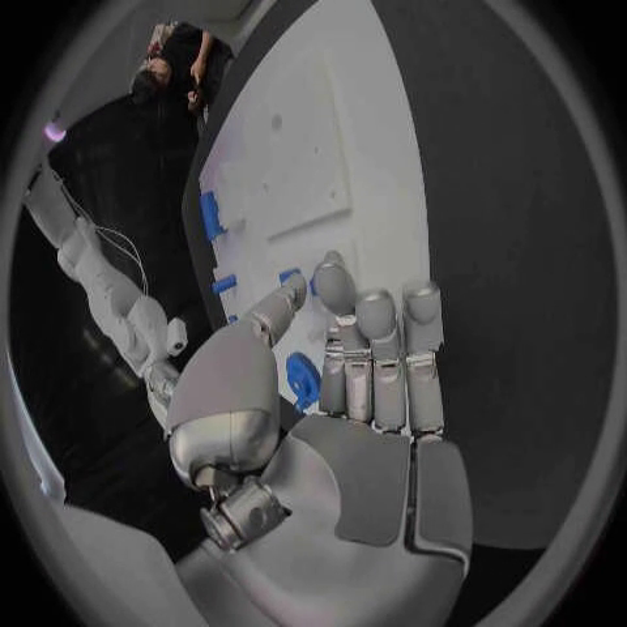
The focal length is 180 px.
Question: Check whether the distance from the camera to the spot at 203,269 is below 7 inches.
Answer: No

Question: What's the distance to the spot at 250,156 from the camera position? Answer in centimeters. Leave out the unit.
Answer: 15.9

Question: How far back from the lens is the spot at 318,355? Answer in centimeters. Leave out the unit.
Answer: 19.7

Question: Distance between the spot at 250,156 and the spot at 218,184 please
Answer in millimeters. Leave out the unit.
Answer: 78

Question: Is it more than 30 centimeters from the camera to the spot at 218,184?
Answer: No

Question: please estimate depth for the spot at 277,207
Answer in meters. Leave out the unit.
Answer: 0.156

